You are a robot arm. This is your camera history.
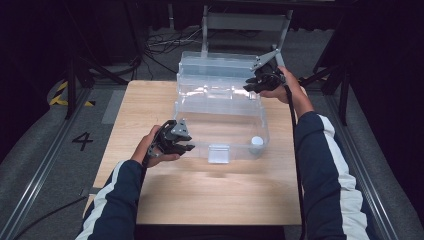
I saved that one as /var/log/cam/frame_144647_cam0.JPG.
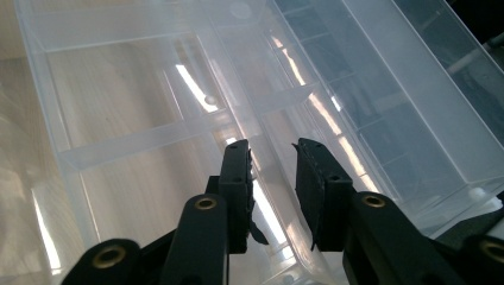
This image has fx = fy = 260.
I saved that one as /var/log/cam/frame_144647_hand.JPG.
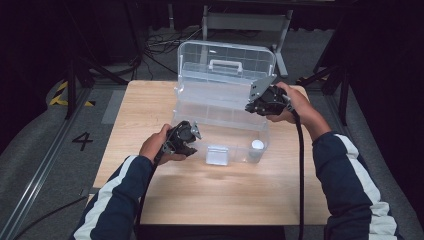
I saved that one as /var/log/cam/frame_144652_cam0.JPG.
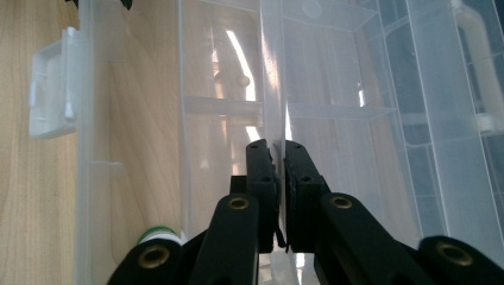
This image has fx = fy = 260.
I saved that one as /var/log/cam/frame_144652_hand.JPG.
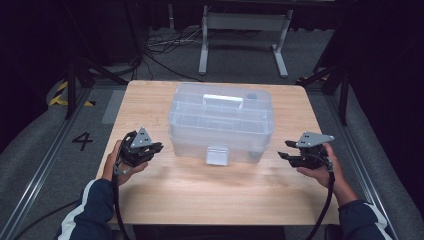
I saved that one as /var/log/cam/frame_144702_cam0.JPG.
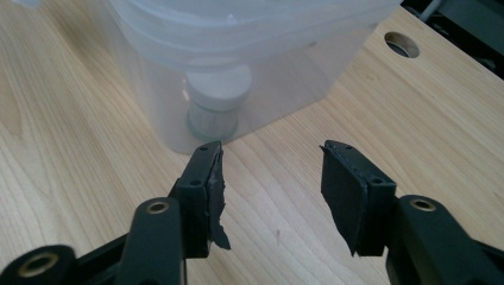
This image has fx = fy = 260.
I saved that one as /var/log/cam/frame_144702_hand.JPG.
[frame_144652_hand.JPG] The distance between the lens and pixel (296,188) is 7.9 cm.
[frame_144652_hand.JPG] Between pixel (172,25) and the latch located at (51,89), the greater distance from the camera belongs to pixel (172,25).
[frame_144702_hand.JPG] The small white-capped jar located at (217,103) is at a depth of 15.4 cm.
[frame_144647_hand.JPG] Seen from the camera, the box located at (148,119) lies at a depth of 28.4 cm.
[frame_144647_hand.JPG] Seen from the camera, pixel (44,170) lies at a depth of 24.0 cm.
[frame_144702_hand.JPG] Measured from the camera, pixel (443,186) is 22.5 cm away.
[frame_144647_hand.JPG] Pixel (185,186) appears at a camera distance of 26.7 cm.
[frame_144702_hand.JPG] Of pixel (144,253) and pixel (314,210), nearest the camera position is pixel (144,253).
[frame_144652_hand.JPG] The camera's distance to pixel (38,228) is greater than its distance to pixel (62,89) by 5.6 cm.
